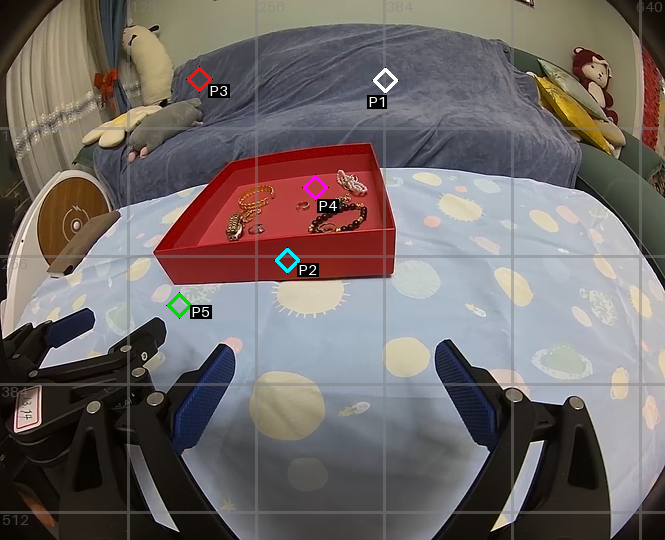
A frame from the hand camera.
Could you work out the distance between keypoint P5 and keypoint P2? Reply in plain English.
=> In the real scene, keypoint P5 and keypoint P2 are separated by 12.6 cm, point to point.
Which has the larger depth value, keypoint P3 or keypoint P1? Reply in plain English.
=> Of keypoint P3 and keypoint P1, the more remote from the camera is keypoint P3.
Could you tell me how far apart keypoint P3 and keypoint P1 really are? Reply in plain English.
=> A straight line from keypoint P3 to keypoint P1 would be 109.4 cm long.
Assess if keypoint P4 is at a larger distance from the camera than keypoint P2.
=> yes
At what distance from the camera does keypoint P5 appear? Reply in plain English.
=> In this image, the depth of keypoint P5 is roughly 22.6 cm.
